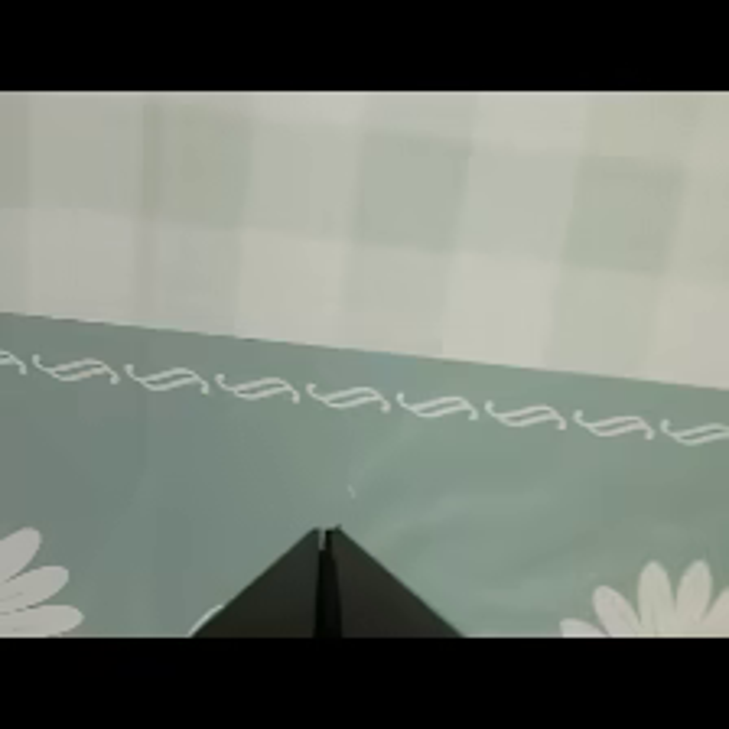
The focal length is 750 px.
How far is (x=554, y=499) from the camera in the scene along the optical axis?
32.1 centimetres

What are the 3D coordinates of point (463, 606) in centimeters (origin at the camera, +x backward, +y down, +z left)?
(-33.1, 9.0, -6.5)

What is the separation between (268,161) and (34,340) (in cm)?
11.8

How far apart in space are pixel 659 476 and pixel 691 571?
0.047 meters

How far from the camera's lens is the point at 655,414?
31.3cm

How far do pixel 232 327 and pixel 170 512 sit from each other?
85mm

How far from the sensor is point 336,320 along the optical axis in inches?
11.91

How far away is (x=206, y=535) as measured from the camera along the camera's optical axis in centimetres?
32.4

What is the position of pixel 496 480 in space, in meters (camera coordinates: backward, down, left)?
(-0.319, 0.032, -0.077)

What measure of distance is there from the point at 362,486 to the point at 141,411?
3.88 inches

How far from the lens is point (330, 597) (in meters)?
0.176

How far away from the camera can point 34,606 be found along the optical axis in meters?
0.330

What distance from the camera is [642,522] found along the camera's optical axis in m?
0.323

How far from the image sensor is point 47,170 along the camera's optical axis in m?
0.285

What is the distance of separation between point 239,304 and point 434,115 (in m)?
0.104

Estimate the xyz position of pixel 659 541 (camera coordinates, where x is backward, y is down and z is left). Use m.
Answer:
(-0.325, 0.060, -0.149)

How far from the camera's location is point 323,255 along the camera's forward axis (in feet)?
0.970

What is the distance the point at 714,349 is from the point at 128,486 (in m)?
0.250
